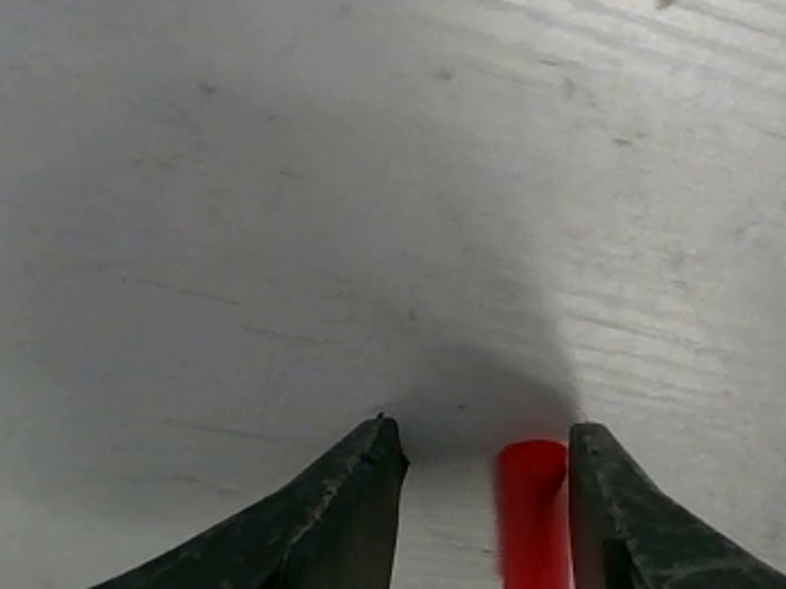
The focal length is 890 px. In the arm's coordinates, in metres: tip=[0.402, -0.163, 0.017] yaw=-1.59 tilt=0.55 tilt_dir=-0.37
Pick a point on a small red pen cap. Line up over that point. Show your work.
Small red pen cap: at (526, 467)
Where the gripper would land: (477, 431)
Error right in the image: about 0.008 m
Error up in the image: about -0.007 m
Image right, in the arm's axes = (cos(yaw), sin(yaw)) = (cos(-1.59), sin(-1.59)) = (-0.019, -1.000)
Image up, in the arm's axes = (-sin(yaw), cos(yaw)) = (1.000, -0.019)
Move = error right * image right + error up * image up = 0.008 * (-0.019, -1.000) + (-0.007) * (1.000, -0.019) = (-0.007, -0.008) m
New position = tip + move = (0.402, -0.163) + (-0.007, -0.008) = (0.395, -0.171) m
Length of the move = sqrt((-0.007)^2 + (-0.008)^2) = 0.011 m
Already lined up (within 0.02 m)? 0.011 < 0.02, so yes
